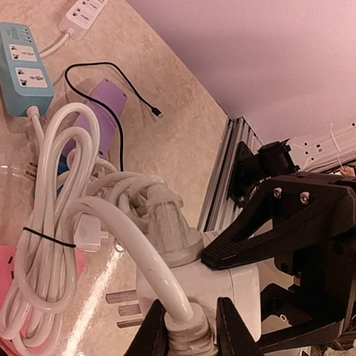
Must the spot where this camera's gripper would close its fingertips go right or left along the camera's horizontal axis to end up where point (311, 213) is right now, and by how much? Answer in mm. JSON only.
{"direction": "right", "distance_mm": 58}

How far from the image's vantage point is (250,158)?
603 millimetres

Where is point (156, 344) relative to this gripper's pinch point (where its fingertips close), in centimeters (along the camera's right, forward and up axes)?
(-1.1, -2.8, 0.2)

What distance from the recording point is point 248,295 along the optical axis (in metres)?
0.110

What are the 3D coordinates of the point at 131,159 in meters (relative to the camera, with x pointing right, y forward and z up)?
(-0.071, 0.399, 0.028)

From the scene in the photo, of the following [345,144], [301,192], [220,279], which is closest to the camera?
[220,279]

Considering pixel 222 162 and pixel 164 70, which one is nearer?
pixel 164 70

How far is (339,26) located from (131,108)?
53.6 cm

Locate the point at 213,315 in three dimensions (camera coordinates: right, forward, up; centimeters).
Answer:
(1.4, 9.9, -5.8)

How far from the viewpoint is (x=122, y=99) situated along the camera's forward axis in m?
0.399

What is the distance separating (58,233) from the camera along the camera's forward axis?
14.8 cm

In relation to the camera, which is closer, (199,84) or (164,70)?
(164,70)

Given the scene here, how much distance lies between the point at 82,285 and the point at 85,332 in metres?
0.057

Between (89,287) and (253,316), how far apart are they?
0.230 meters

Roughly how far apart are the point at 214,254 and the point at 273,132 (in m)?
0.746

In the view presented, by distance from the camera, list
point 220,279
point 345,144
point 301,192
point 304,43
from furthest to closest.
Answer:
point 304,43
point 345,144
point 301,192
point 220,279

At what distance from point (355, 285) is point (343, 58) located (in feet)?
2.110

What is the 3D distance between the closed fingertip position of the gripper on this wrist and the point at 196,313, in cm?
1.5

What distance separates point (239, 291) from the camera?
0.358ft

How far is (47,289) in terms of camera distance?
13.8 cm

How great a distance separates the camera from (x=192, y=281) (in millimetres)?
109

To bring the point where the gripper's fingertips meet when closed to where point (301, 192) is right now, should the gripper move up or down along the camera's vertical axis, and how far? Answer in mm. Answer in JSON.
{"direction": "up", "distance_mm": 43}

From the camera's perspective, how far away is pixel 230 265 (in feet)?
0.362

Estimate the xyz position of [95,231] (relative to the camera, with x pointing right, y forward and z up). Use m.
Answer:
(-0.094, 0.285, -0.061)

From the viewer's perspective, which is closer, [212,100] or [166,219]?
[166,219]

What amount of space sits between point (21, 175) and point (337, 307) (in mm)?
322

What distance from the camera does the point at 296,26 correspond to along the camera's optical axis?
1.706 ft
